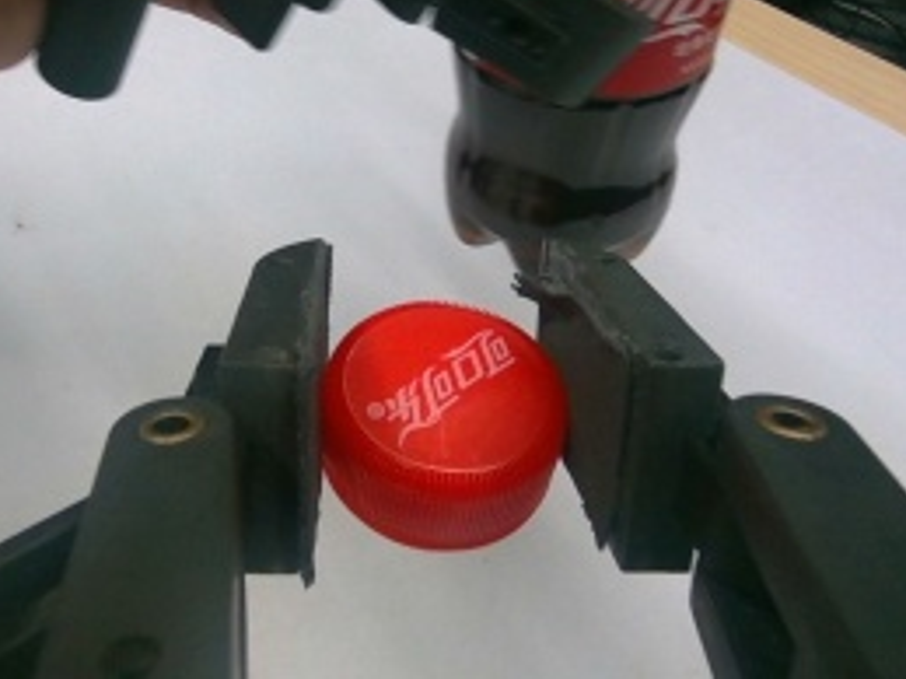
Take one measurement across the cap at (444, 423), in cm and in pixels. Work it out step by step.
True size ≈ 2.9 cm
Edges: (444, 302), (444, 551)
Size in the image = 551 - 302 = 249 px
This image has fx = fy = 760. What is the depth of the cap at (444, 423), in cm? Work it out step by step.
Depth = focal length · true size / size in the image = 760 · 2.9 / 249 = 8.9 cm
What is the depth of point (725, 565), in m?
0.070
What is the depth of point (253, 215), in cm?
35.9
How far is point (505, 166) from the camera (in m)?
0.188
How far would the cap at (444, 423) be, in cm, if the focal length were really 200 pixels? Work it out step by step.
Depth = focal length · true size / size in the image = 200 · 2.9 / 249 = 2.3 cm
